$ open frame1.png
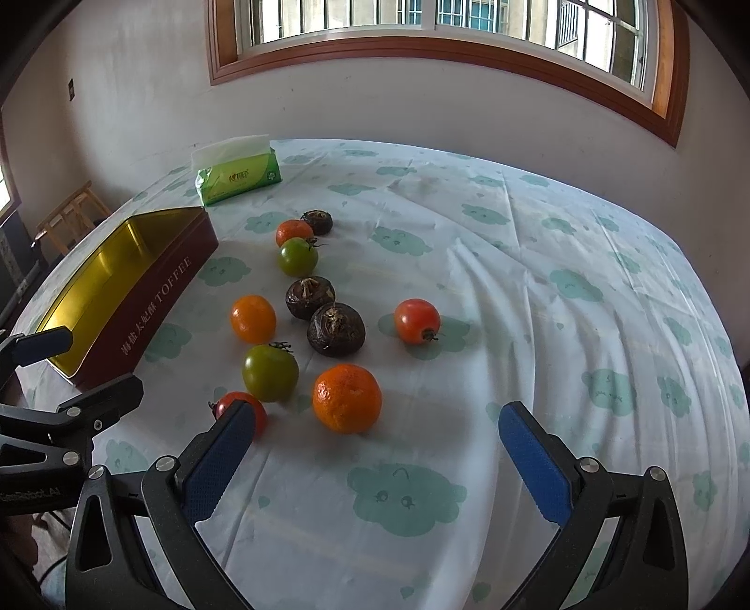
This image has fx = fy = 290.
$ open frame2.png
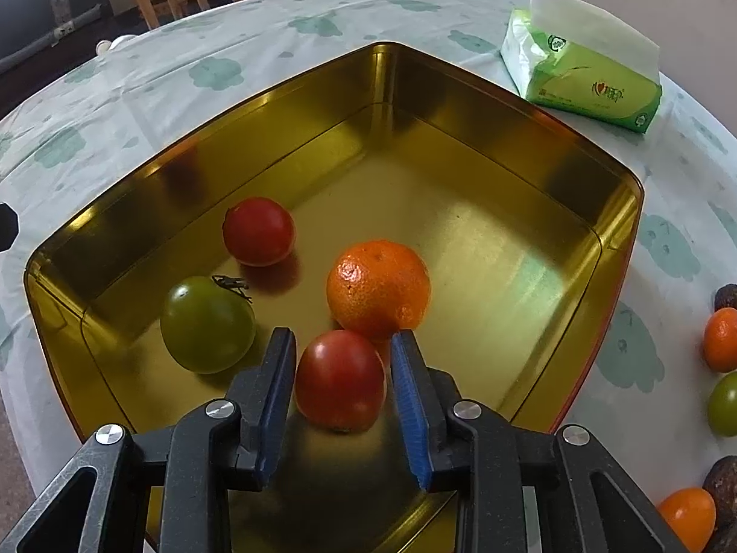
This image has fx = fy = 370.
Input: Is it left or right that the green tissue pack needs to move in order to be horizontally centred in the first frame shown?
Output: right
